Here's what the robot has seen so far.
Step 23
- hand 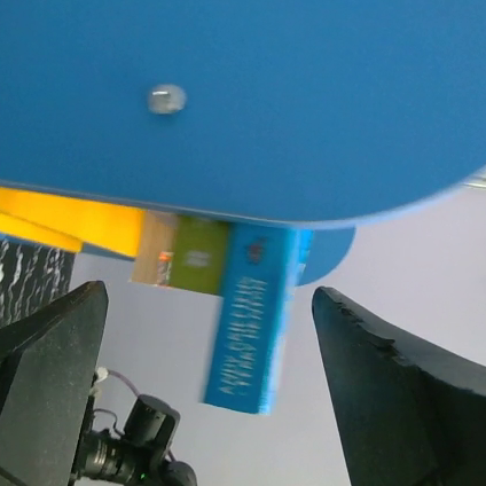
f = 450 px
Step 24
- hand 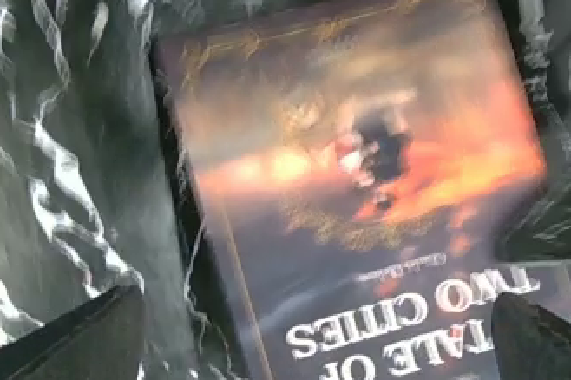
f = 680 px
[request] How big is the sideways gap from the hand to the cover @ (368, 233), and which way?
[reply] 1.9 cm right
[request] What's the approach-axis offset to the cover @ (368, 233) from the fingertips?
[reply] 10.7 cm
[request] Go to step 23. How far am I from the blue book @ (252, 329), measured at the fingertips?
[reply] 2.6 cm
